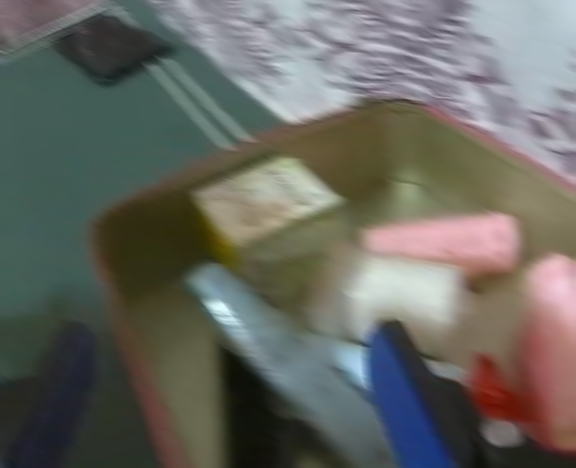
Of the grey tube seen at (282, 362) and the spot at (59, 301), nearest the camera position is the grey tube seen at (282, 362).
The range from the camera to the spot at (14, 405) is 7.8 cm.
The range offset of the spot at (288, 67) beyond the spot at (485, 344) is 11.5 cm.
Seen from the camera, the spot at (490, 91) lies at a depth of 21.7 cm.
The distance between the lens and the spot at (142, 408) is 22.0 cm.
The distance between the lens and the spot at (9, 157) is 38.8 cm.
